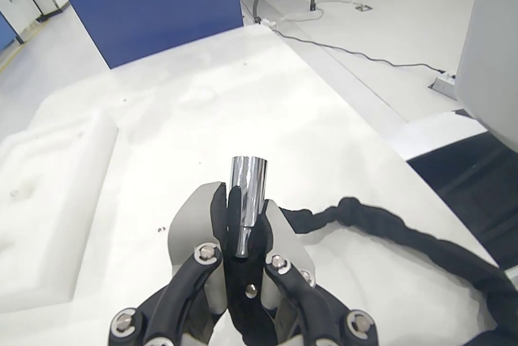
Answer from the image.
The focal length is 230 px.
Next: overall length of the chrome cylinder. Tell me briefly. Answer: The longest measurement of the chrome cylinder is around 4.9 cm.
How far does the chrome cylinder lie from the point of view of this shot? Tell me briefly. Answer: From the viewpoint of this photo, the chrome cylinder is 11.1 cm away.
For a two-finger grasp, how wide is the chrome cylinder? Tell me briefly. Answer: The chrome cylinder has a width of 1.7 cm.
